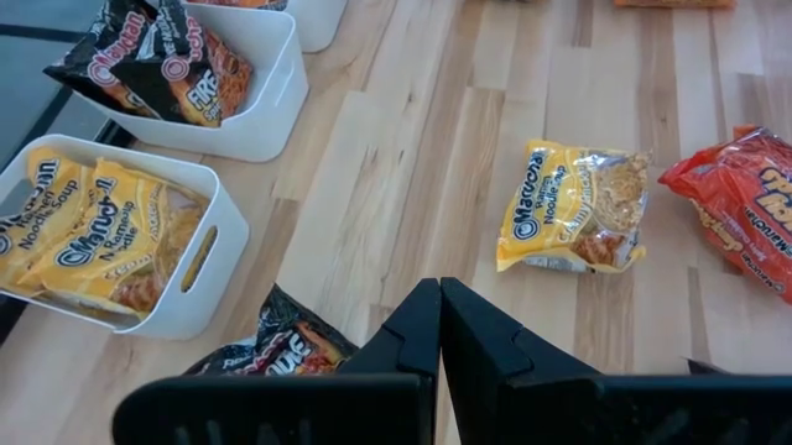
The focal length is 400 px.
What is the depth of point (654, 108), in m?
0.412
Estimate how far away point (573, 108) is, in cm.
42.0
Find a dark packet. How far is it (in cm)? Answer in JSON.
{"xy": [298, 346], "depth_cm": 28.5}
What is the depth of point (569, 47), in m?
0.456
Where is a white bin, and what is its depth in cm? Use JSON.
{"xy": [177, 320], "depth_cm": 29.9}
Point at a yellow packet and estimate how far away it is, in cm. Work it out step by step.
Pixel: (578, 202)
Edge pixels: (509, 206), (642, 209)
Size in pixels = √((642 - 509)² + (209 - 206)²) = 133 px
Physical size ≈ 10.2 cm
Depth = focal length × physical size / size in pixels = 400 × 10.2 / 133 = 30.7 cm
